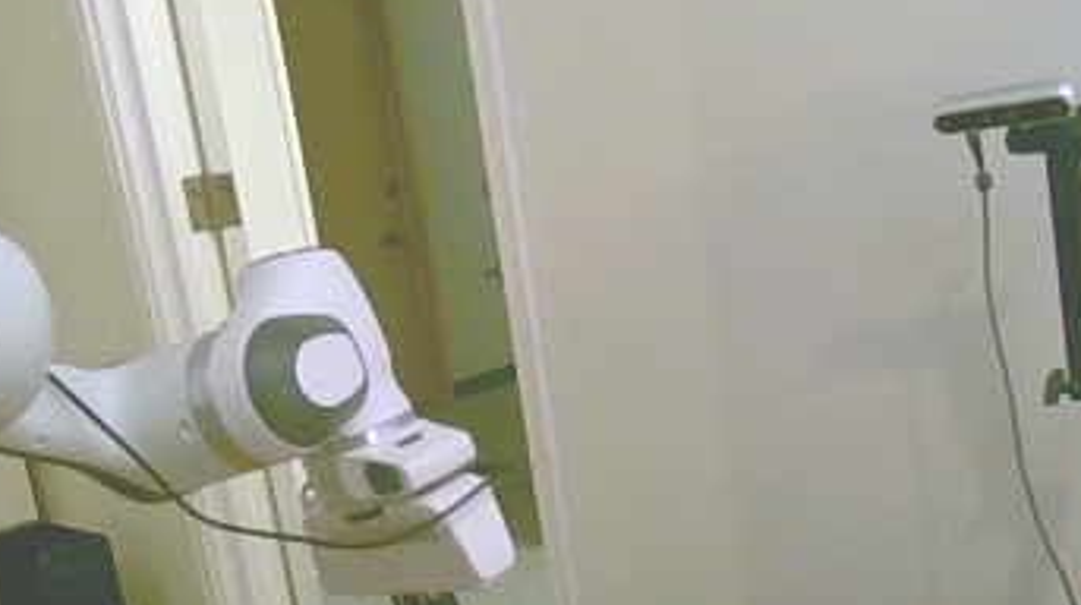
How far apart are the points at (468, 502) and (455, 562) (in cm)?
4.3
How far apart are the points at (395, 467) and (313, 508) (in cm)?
14.2
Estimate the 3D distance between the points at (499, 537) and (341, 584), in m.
0.173
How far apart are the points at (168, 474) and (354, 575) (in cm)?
18.2
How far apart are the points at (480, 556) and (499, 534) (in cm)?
2.3
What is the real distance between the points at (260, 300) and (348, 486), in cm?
14.0
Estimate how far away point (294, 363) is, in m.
0.761
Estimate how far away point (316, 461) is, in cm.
86.1
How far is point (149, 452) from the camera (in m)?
0.788
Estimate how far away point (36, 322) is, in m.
0.588
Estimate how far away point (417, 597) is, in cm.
90.7
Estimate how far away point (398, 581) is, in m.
0.901
